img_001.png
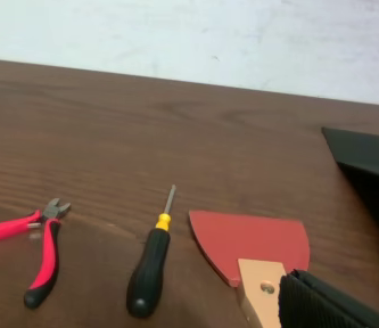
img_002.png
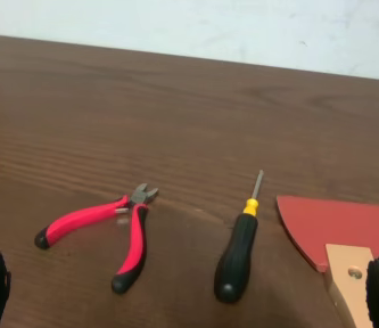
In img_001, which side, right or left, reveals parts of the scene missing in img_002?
right
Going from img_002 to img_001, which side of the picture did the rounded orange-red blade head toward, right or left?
left
